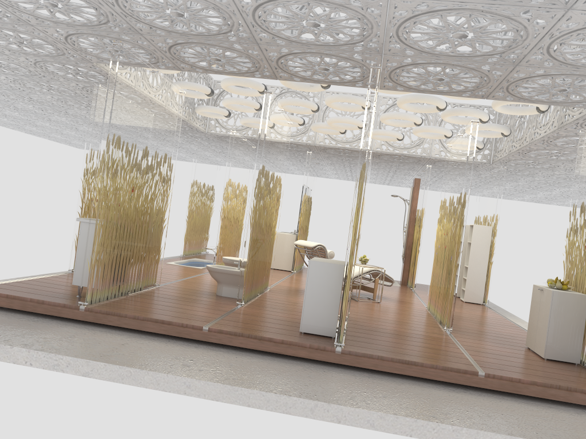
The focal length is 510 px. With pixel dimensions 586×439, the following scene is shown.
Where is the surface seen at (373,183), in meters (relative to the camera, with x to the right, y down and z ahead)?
(2.84, -1.28, 17.81)

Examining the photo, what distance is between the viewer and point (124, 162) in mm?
5293

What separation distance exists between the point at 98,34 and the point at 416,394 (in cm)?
475

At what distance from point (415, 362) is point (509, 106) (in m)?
4.38

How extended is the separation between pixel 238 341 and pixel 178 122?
3.23m

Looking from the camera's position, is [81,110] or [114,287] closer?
[114,287]

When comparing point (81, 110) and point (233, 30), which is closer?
point (233, 30)

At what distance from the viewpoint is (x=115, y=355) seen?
407 centimetres

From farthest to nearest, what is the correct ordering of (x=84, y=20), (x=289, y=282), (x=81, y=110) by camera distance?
1. (x=81, y=110)
2. (x=289, y=282)
3. (x=84, y=20)

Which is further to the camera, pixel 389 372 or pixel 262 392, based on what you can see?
pixel 389 372

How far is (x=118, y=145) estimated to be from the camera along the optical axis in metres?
5.12

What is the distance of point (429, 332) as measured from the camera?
5936mm

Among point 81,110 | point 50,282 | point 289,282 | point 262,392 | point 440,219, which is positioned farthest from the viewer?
point 81,110

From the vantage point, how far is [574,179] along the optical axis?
5.99 meters

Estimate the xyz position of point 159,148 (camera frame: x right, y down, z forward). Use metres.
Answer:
(-1.61, -0.86, 6.11)

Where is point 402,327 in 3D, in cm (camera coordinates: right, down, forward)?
(130, 129, 604)

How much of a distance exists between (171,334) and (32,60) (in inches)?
179

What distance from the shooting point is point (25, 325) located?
4.60 metres

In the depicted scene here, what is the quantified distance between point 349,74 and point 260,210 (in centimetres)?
194

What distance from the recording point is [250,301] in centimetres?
649

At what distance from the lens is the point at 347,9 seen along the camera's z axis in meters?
3.98

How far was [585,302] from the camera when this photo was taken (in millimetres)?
5219

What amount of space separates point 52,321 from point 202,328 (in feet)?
4.81
